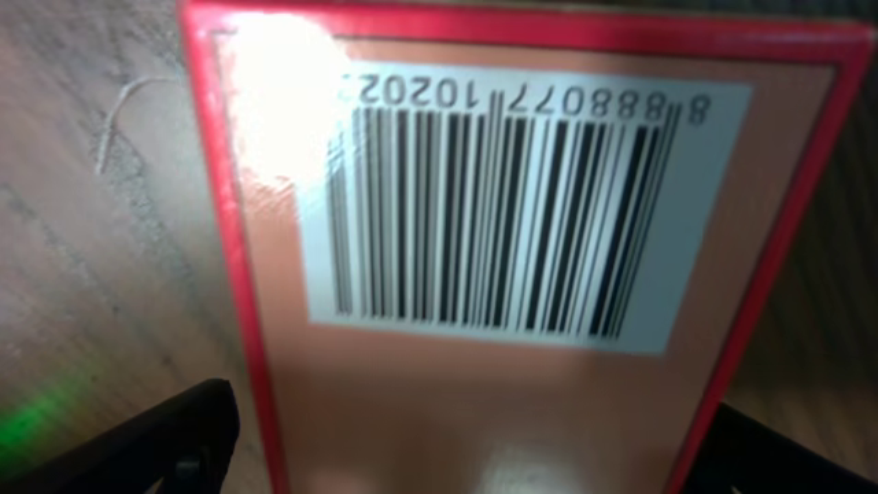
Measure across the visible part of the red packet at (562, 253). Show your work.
Actual span ≈ 5.6 cm
Opposite edges: (224, 246), (782, 258)
Span in the image = √((782 - 224)² + (258 - 246)²) = 558 px
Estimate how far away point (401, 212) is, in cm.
4.3
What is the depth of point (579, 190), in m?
0.041
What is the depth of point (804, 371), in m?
0.098
